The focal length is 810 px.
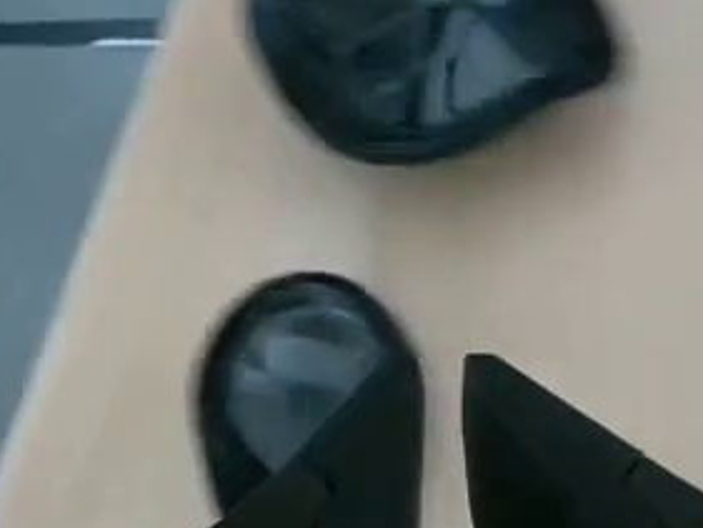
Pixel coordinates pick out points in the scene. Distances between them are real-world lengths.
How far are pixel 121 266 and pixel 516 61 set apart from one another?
127mm

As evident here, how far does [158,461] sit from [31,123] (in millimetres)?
1778

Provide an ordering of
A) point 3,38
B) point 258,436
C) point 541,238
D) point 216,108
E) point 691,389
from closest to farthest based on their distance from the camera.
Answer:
1. point 258,436
2. point 541,238
3. point 216,108
4. point 691,389
5. point 3,38

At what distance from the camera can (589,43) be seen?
202 mm

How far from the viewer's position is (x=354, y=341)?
0.633 feet

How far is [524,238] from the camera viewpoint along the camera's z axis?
0.688 feet

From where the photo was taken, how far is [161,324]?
22.7 centimetres

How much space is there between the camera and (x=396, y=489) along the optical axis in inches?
2.73

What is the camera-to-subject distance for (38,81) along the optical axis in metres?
1.88

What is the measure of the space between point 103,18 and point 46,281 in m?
0.70

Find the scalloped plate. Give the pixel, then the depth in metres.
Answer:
(429,26), 0.223 metres

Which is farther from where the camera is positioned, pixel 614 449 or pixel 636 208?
pixel 636 208

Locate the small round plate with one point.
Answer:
[296, 366]

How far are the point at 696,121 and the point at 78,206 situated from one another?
1.47 m

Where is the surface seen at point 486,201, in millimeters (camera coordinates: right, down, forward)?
(37, -17, 218)

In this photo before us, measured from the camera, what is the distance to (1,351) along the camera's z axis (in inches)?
60.39

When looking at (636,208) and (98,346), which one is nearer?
(98,346)

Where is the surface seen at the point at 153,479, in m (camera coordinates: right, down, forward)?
(-0.050, 0.054, 0.205)

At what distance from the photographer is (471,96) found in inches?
8.15
